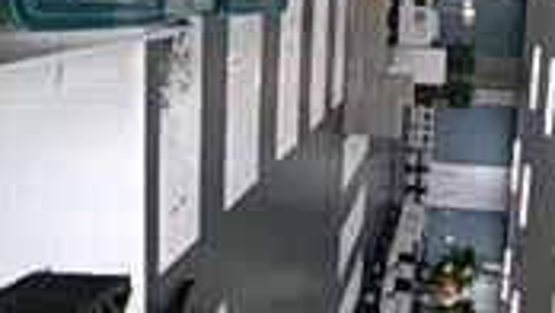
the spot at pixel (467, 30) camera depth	1109.5 cm
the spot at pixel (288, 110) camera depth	443.8 cm
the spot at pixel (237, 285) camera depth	373.7 cm
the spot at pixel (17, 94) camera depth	48.5 cm
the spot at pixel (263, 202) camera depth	409.0 cm
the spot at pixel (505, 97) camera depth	1085.2 cm
